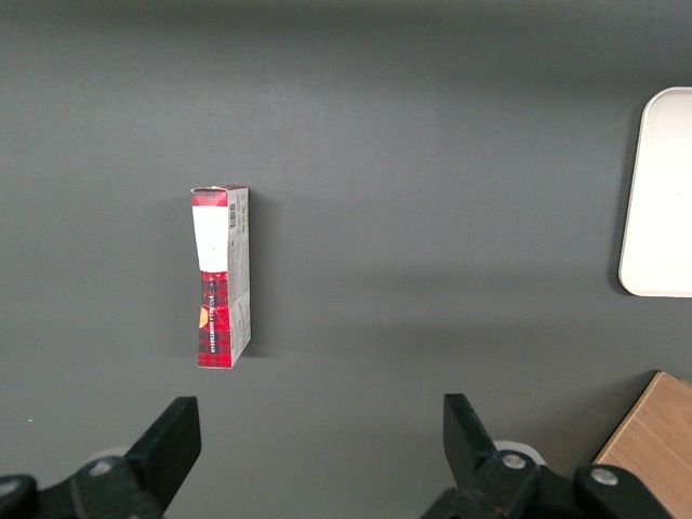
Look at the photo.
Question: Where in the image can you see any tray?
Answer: (657, 195)

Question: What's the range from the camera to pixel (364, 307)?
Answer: Roughly 55.4 centimeters

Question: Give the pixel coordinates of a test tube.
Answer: No test tube visible

